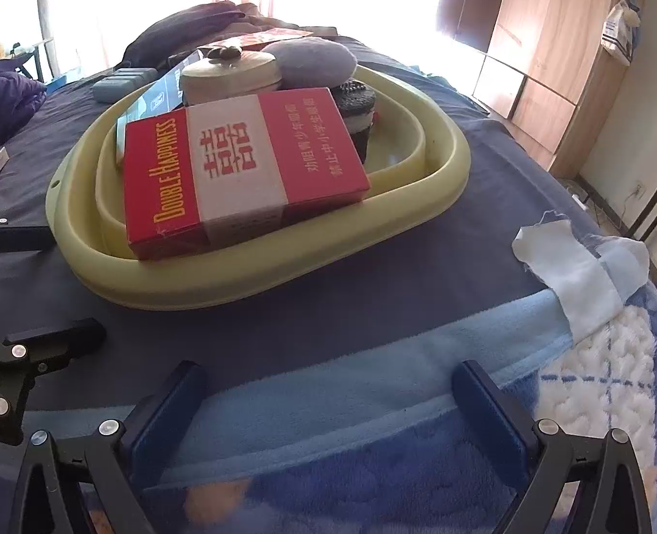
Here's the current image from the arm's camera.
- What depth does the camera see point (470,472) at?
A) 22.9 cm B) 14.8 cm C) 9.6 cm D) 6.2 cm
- C
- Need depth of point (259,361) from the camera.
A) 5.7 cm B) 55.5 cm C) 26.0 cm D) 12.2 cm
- D
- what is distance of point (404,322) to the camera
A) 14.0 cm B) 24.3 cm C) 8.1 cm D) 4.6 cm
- A
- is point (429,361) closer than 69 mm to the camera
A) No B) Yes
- A
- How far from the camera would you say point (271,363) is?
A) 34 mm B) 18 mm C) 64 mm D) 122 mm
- D
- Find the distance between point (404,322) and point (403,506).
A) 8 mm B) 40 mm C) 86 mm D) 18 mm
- C
